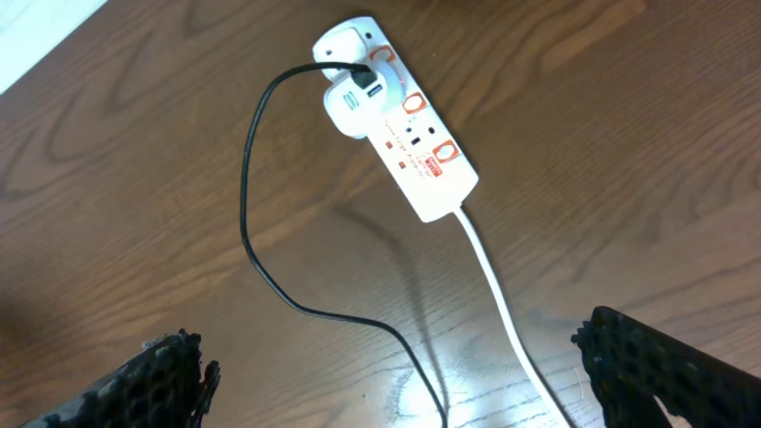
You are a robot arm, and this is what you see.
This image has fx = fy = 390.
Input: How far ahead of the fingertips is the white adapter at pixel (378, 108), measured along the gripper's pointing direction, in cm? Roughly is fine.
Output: The along-axis distance from the fingertips to the white adapter at pixel (378, 108) works out to 27 cm.
